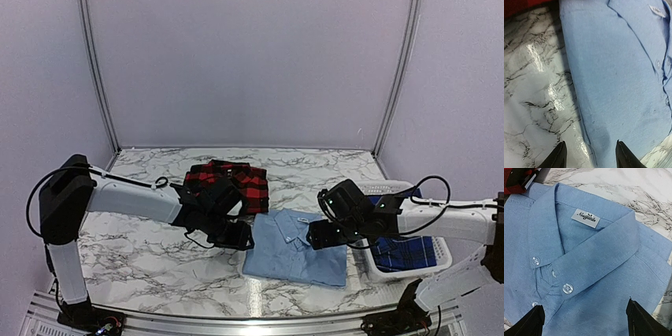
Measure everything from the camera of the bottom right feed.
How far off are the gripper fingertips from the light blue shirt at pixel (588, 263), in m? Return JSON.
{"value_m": 0.057}
